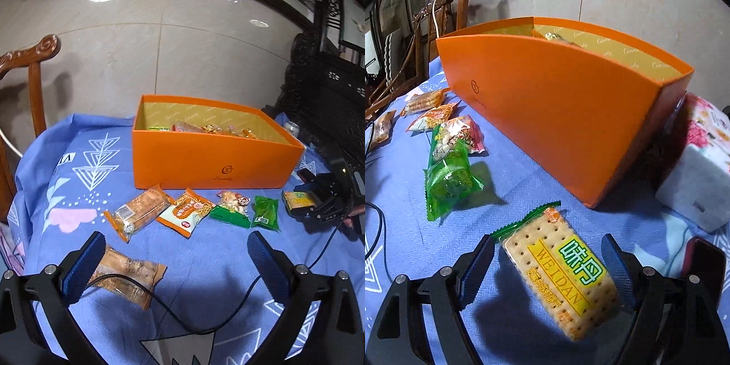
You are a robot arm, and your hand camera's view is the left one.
Using depth, how far is the point at (317, 194) from the orange box at (213, 157)? 0.287m.
Using depth, how far is the whole bench at (206, 269) from the point at (294, 216)? 0.228m.
Using depth, how far is the point at (243, 282) from the point at (179, 310)? 0.097m.
Using depth, how far is the point at (141, 281) from the point at (258, 213)? 0.213m.
The orange box at (213, 157) is how far from the camera? 0.275m.
How far into the scene is the whole bench at (206, 269), counting from the camera? 0.212m.
farther from camera: the point at (141, 281) than the point at (258, 213)? Return a boolean. False
